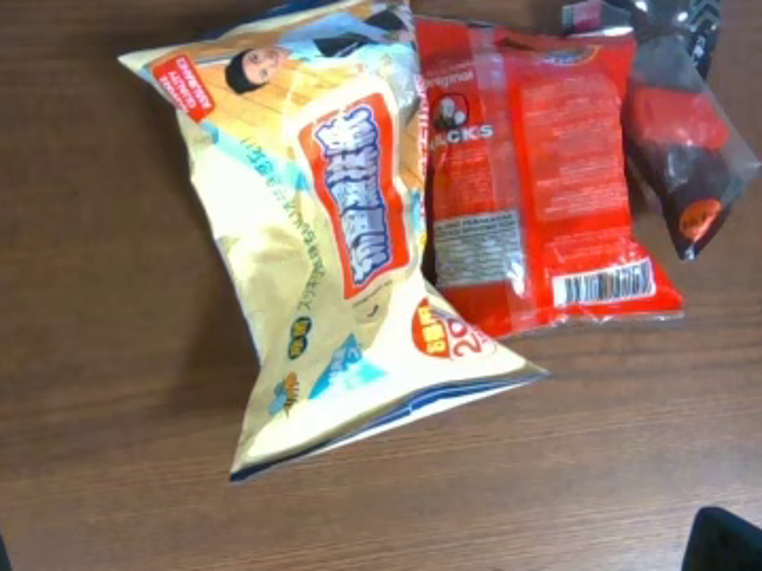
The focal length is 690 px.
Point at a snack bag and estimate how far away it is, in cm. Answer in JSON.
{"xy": [291, 92], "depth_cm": 28.4}
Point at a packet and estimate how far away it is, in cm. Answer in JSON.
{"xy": [693, 156], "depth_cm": 32.9}
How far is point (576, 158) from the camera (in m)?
0.297
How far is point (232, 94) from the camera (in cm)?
28.4
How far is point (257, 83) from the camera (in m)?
0.283
